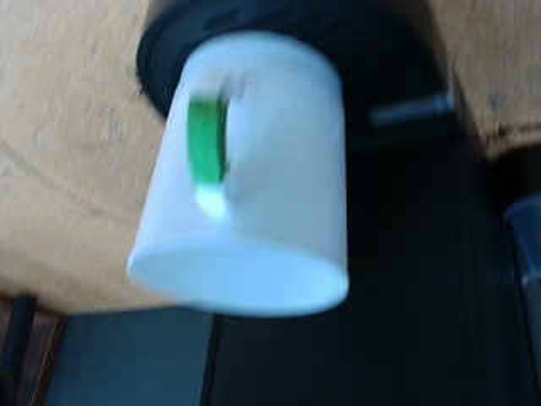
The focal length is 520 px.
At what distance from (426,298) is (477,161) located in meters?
0.08

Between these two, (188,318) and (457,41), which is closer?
(457,41)

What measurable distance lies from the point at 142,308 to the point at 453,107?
54.4cm

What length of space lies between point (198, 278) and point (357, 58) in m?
0.10

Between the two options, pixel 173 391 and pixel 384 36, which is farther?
pixel 173 391

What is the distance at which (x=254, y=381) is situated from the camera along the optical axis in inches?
8.22

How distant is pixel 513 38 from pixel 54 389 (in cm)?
67.7

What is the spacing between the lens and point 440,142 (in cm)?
22.3

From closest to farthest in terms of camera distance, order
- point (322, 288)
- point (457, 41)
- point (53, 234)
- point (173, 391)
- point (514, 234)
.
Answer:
point (322, 288) < point (457, 41) < point (514, 234) < point (53, 234) < point (173, 391)

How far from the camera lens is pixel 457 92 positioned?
21.8cm

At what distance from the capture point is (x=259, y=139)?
0.506 ft

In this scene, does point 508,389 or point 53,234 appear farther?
point 53,234

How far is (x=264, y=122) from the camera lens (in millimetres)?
158

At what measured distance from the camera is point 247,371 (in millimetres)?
212

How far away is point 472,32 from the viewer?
209 millimetres

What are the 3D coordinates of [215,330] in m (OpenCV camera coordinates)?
(-0.028, 0.057, 0.229)

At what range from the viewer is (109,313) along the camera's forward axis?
691 millimetres

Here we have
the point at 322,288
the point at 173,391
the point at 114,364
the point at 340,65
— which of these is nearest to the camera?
the point at 322,288

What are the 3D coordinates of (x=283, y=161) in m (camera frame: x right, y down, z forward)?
(0.001, -0.012, 0.153)

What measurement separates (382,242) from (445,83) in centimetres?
6.6

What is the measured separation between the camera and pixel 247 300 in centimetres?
18.7

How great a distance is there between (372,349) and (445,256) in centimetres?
4.5

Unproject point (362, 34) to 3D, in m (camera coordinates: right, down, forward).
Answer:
(0.028, -0.056, 0.175)
